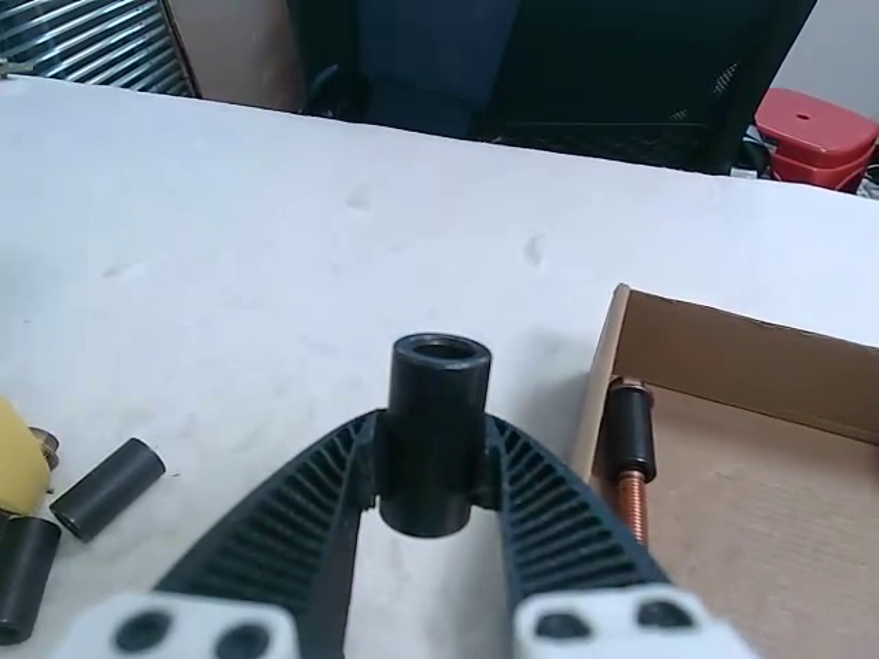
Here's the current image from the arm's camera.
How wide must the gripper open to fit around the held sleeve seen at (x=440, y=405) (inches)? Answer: It measures about 0.9 inches.
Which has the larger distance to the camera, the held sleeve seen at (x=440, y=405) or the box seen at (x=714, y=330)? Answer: The box is more distant.
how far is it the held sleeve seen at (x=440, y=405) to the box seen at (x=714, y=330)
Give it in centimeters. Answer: Estimated: 17.1 centimeters.
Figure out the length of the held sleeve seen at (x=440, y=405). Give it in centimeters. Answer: Roughly 4.2 centimeters.
